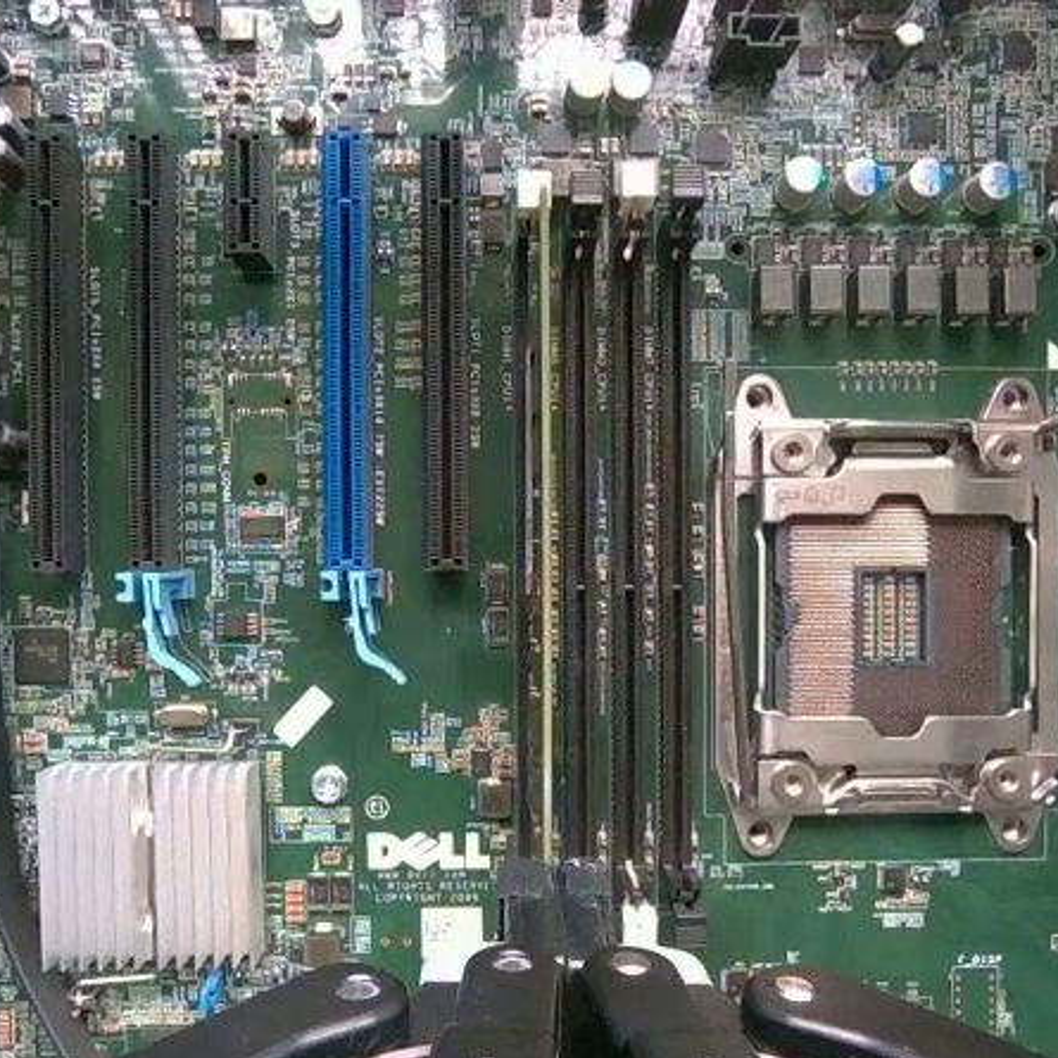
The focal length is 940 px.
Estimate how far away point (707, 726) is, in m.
0.201
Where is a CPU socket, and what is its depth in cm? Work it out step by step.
Location: (885, 552)
Edges: (889, 423), (892, 813)
Size in the image = sqrt((892 - 889)^2 + (813 - 423)^2) = 390 px
Actual size: about 8.3 cm
Distance from the camera = focal length * actual size / size in the image = 940 * 8.3 / 390 = 20.0 cm
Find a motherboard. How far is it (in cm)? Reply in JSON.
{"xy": [631, 319], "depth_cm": 19.9}
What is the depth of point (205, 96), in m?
0.199
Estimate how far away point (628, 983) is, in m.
0.105
